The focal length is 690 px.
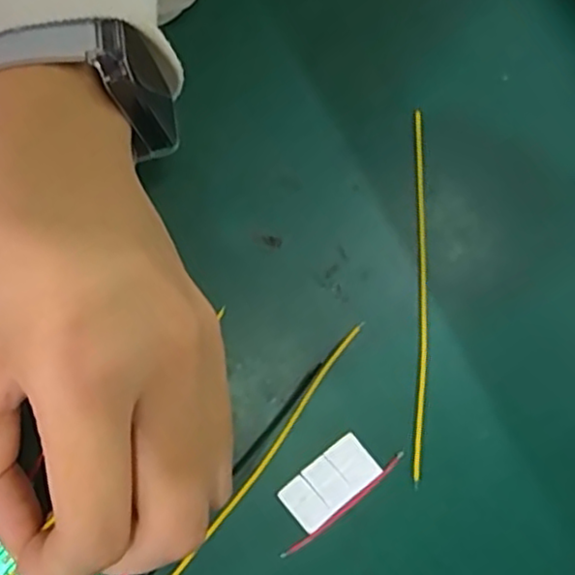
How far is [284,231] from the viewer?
0.788 ft

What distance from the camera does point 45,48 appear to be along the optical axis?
17.5 cm

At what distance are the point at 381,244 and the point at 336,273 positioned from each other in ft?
0.063

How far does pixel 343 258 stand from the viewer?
0.794ft

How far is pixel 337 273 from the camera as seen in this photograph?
24.0 cm

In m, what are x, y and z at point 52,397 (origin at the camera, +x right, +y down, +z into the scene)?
(-0.050, 0.023, 0.138)

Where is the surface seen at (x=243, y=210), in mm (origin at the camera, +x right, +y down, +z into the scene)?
(-17, -27, 240)

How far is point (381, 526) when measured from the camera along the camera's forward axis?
0.217 metres

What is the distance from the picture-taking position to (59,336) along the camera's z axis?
13.8 centimetres

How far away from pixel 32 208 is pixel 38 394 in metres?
0.045

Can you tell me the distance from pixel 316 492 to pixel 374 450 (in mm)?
23

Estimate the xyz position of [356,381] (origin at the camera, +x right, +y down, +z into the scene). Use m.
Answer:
(0.020, 0.030, 0.229)

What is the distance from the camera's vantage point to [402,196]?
25.2 cm

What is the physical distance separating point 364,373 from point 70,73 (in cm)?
12.9

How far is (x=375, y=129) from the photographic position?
258 millimetres

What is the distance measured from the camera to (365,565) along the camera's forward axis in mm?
212
